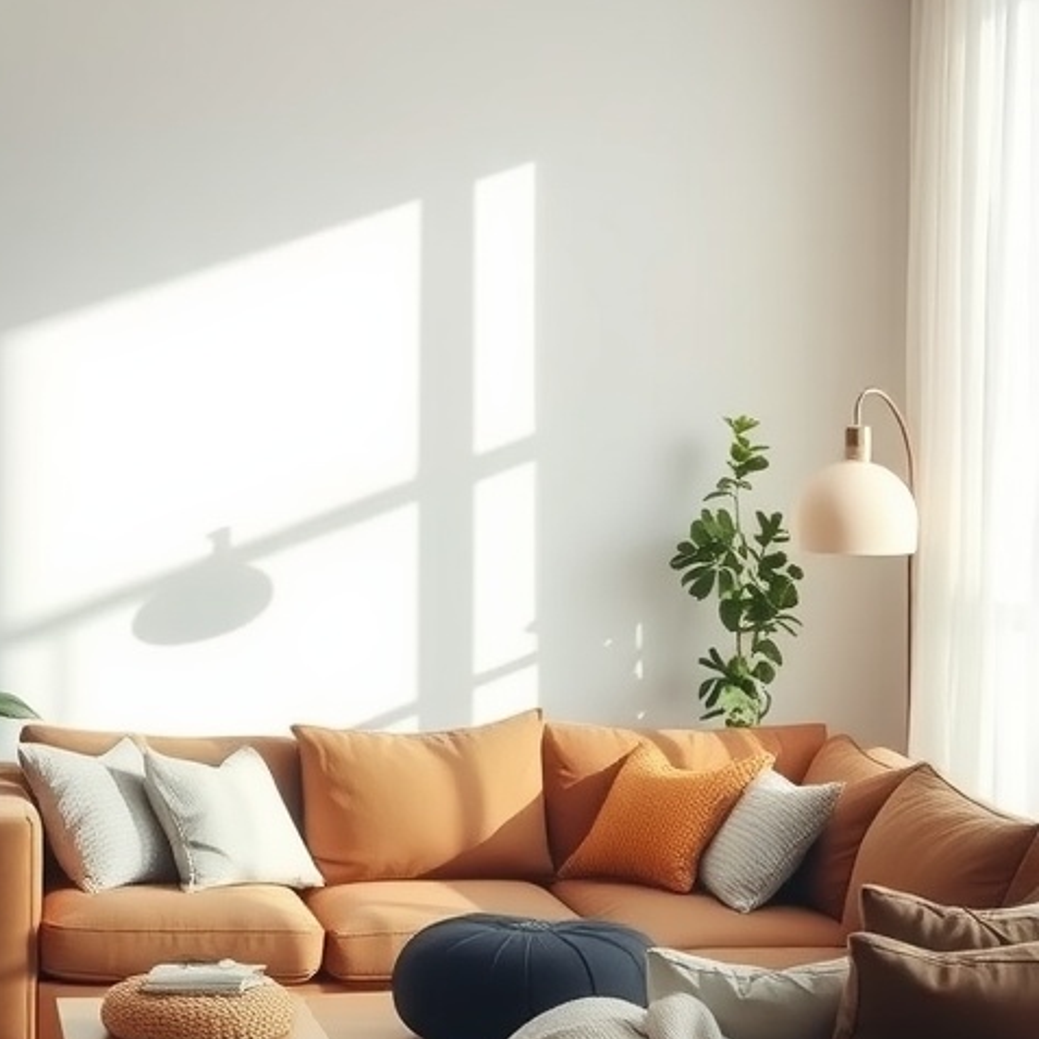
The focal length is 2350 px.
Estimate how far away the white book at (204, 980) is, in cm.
439.8
